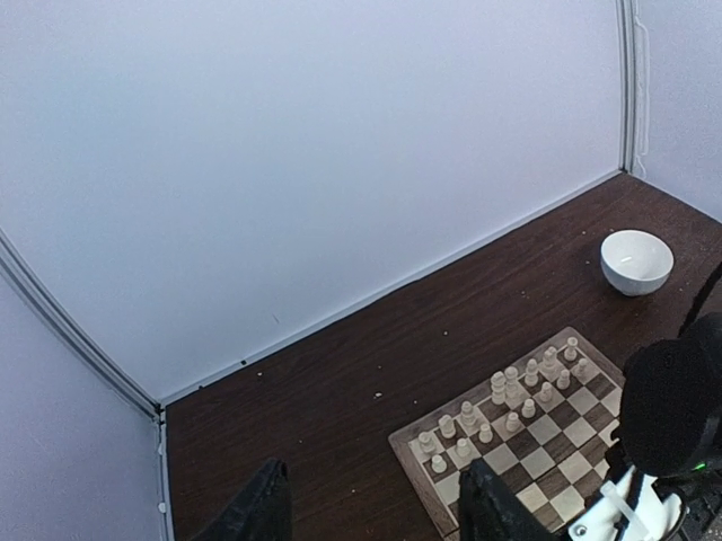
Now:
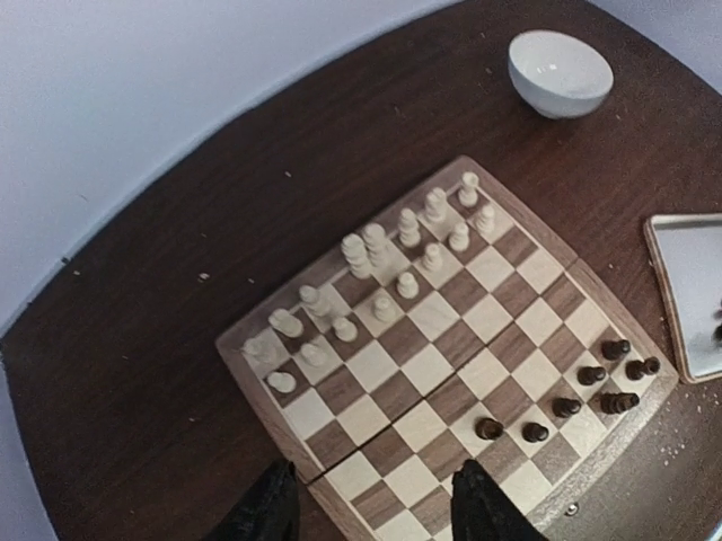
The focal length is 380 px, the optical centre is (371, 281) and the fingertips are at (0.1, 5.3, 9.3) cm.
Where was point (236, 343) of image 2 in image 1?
[405, 438]
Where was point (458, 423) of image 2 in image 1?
[556, 498]
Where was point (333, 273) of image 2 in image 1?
[479, 399]
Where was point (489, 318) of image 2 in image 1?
[580, 431]
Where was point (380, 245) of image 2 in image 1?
[514, 381]
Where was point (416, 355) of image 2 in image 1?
[531, 453]
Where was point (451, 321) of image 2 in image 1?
[555, 433]
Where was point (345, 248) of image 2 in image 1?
[494, 379]
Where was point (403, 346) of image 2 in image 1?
[522, 448]
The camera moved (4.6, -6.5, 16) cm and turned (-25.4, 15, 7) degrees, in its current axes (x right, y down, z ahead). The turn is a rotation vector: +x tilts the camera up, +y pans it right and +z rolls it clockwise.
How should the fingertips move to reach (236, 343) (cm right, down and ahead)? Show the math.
Match in image 1: (405, 438)
Lens distortion: too large to triangulate
Depth ≈ 30.5 cm
Right of the camera ≈ -11.4 cm
Down from the camera ≈ 5.2 cm
Offset = (right, down, depth) − fingertips = (-11.4, 5.2, 30.5) − (0.1, 5.3, 9.3) = (-11.5, -0.1, 21.2) cm
If I closed now, would that point be between the fingertips? no
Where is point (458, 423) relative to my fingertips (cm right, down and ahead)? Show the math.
Match in image 1: (556, 498)
Lens distortion: too large to triangulate
Depth ≈ 26.0 cm
Right of the camera ≈ 6.4 cm
Down from the camera ≈ 10.4 cm
Offset = (right, down, depth) − fingertips = (6.4, 10.4, 26.0) − (0.1, 5.3, 9.3) = (6.3, 5.1, 16.7) cm
If I closed now, would that point be between the fingertips? no
